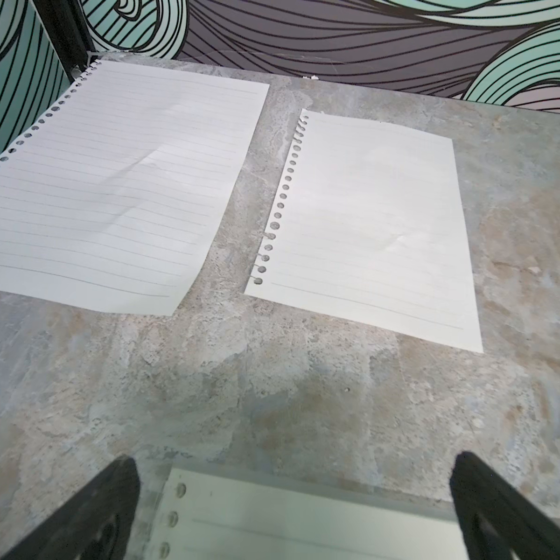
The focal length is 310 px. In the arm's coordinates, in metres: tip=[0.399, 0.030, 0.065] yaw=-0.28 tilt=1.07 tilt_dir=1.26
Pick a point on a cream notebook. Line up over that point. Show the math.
Cream notebook: pixel (289, 524)
Spot straight below the gripper: (288, 479)
Offset right in the image ~ 0.000 m
Offset up in the image ~ -0.016 m
Image right, in the arm's axes = (cos(yaw), sin(yaw)) = (cos(-0.28), sin(-0.28)) = (0.961, -0.276)
Image up, in the arm's axes = (-sin(yaw), cos(yaw)) = (0.276, 0.961)
Move = offset right * image right + offset up * image up = 0.000 * (0.961, -0.276) + (-0.016) * (0.276, 0.961) = (-0.004, -0.015) m
Goal = tip + move = (0.399, 0.030) + (-0.004, -0.015) = (0.395, 0.015) m
Distance to move = sqrt((-0.004)**2 + (-0.015)**2) = 0.016 m
Lined up before the move (within 0.02 m)? 0.016 < 0.02, so yes
